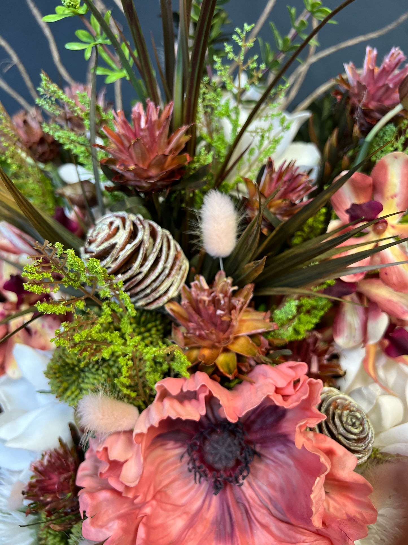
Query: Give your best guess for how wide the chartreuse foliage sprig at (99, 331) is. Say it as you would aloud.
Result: Sixty-four millimetres.
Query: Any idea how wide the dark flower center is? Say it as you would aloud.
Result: Forty-three millimetres.
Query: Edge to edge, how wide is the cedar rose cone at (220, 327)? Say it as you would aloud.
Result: Sixty-two millimetres.
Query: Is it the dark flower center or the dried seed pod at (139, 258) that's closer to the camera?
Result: The dried seed pod.
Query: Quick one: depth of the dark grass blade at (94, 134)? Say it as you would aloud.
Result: Two hundred eighty-seven millimetres.
